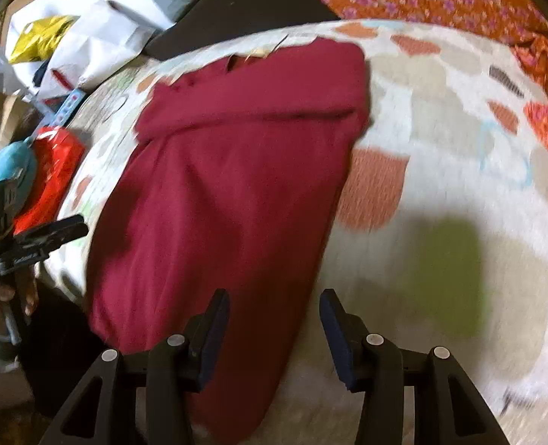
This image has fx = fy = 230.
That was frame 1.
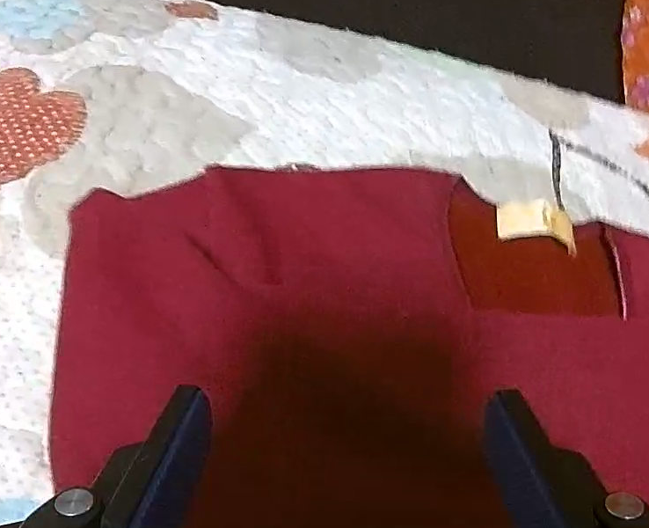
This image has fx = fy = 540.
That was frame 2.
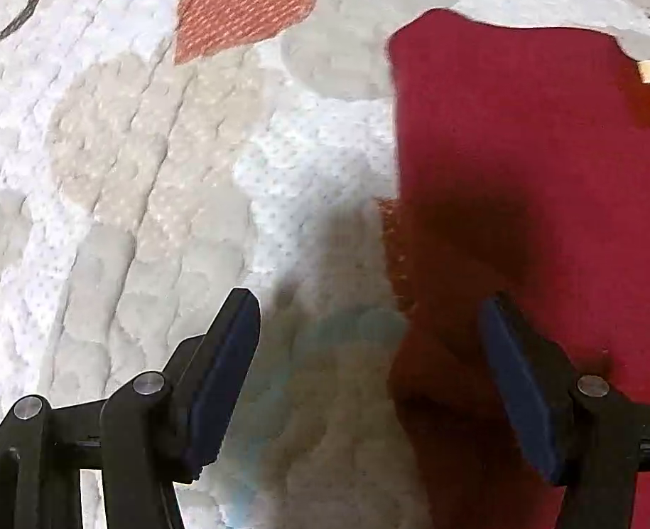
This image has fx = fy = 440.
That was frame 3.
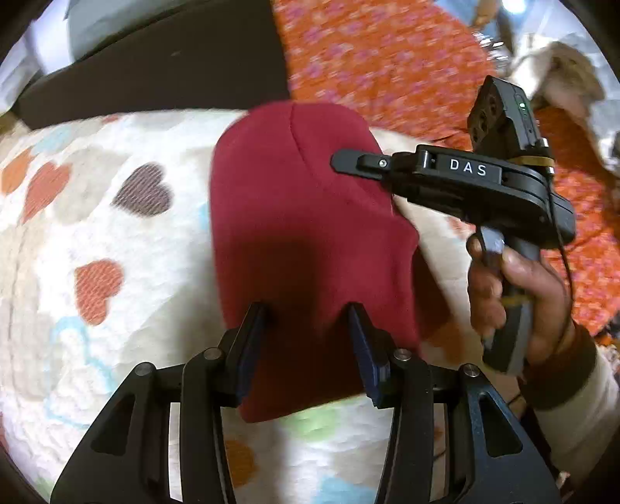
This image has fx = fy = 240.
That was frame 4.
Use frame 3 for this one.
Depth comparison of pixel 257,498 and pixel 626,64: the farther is pixel 626,64.
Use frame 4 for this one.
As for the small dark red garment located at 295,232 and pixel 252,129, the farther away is pixel 252,129.
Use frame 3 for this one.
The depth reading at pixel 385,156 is 18.7 centimetres.
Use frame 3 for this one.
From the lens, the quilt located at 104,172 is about 17.4 centimetres away.
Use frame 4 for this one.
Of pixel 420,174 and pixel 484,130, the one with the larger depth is pixel 484,130.
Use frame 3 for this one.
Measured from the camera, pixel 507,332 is 9.5 centimetres away.
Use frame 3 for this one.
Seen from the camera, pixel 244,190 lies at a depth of 17.7 centimetres.
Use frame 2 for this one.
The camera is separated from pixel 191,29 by 32.7 centimetres.
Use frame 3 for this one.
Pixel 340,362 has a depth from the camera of 15.2 centimetres.
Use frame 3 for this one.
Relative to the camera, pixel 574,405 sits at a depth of 7.1 centimetres.
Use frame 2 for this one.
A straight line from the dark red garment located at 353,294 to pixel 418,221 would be 5.0 centimetres long.
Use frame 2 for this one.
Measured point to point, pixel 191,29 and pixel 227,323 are 23.2 centimetres apart.
